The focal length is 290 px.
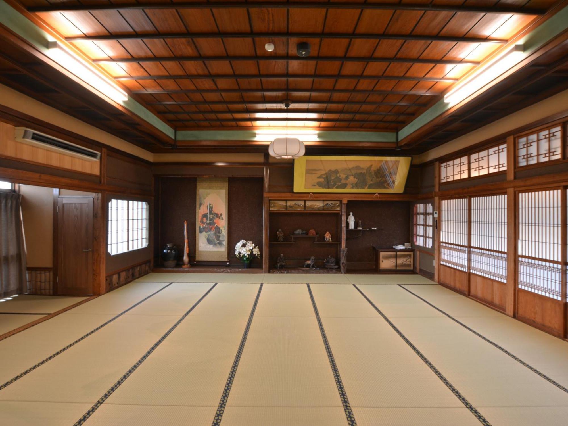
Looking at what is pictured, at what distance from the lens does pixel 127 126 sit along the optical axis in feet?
17.3

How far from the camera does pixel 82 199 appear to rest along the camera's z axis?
17.1ft

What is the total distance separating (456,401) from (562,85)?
3669 millimetres

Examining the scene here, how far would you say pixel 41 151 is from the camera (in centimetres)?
399

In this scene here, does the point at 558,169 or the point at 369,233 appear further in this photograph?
the point at 369,233

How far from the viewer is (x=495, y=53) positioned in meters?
3.42

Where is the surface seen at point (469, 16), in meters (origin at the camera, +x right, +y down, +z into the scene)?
(1.76, -1.86, 2.79)

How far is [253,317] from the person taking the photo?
4.07 m

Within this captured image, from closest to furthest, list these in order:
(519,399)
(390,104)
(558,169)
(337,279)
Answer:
(519,399) → (558,169) → (390,104) → (337,279)

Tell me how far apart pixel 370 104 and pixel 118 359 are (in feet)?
16.2

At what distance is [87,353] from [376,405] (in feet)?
9.15

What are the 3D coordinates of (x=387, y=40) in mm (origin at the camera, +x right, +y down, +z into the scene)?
(1115, -1866, 3184)

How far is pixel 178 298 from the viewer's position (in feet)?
16.4

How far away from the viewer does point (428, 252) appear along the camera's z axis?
22.2ft

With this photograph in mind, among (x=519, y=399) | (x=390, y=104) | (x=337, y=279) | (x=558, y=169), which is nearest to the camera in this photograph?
(x=519, y=399)

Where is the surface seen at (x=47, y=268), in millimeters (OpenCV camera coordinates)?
(-4195, 980, 5230)

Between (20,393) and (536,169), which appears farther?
(536,169)

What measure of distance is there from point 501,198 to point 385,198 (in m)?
2.76

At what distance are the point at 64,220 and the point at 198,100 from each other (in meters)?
3.19

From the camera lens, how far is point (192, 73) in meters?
3.98

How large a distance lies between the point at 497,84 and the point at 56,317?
6374mm

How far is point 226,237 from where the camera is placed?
7762mm

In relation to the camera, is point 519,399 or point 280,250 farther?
point 280,250
